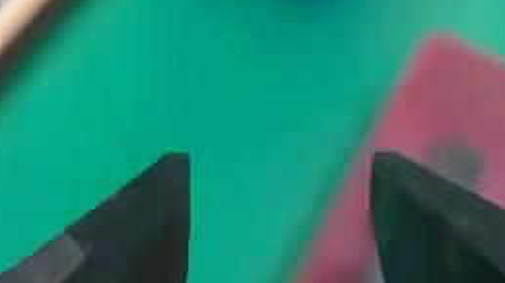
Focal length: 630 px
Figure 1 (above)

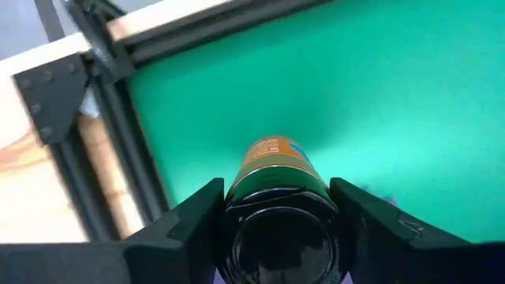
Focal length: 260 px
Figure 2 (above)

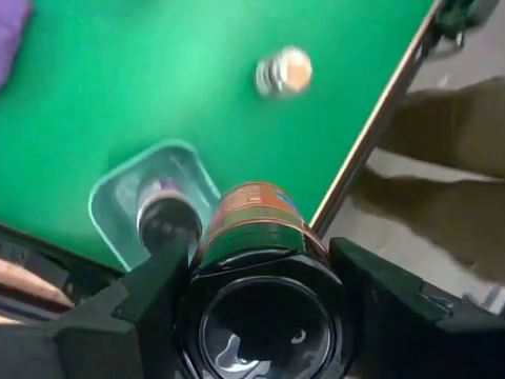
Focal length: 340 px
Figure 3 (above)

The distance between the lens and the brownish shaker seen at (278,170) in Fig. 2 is 9 cm.
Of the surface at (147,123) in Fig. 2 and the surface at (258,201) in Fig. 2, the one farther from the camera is the surface at (147,123) in Fig. 2.
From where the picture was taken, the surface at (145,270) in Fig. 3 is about 8 cm away.
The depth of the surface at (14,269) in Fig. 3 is 31 cm.
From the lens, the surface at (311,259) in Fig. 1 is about 40 cm away.
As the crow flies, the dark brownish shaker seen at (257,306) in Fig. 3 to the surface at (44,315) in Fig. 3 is 33 cm.
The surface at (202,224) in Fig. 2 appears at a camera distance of 7 cm.
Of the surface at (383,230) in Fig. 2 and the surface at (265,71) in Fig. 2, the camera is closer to the surface at (383,230) in Fig. 2.
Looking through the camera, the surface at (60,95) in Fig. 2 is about 20 cm away.
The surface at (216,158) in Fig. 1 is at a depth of 48 cm.
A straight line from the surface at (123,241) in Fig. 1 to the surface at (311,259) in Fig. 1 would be 33 cm long.
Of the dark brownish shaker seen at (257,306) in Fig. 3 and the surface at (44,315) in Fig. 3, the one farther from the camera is the surface at (44,315) in Fig. 3.
